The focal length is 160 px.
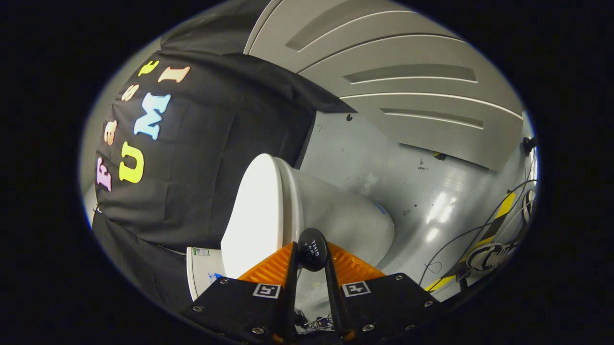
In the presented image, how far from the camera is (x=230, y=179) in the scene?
991 mm

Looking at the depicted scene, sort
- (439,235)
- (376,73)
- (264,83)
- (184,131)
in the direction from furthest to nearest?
(264,83), (184,131), (439,235), (376,73)

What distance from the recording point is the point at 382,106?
10.46 inches

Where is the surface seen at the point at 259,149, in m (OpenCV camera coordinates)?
(-0.362, -0.238, 1.037)

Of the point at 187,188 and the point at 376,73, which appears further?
the point at 187,188

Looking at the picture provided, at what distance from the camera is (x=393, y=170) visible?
0.513m

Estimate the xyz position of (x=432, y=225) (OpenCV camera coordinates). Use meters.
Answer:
(0.370, 0.164, 0.355)

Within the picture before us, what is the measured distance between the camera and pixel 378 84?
18.9 centimetres

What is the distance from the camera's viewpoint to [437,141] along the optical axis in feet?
0.885

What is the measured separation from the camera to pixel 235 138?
0.942 metres

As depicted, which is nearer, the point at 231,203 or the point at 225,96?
the point at 225,96

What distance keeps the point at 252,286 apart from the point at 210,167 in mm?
1076

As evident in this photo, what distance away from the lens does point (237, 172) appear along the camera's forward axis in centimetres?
100.5

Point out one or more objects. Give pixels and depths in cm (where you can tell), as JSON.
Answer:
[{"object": "bowl", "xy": [346, 218]}, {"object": "white tank", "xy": [204, 273], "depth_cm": 32.0}, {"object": "black cloth wall", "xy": [201, 158], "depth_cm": 85.9}, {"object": "grey panelled wall", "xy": [407, 72]}, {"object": "small black round handle", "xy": [314, 242]}, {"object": "glossy grey floor", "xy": [412, 191], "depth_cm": 43.8}]

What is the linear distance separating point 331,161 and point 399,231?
49.6 cm

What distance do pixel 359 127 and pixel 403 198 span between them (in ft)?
1.373

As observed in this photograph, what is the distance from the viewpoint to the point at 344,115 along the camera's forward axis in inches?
30.57

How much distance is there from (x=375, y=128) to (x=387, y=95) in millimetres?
429
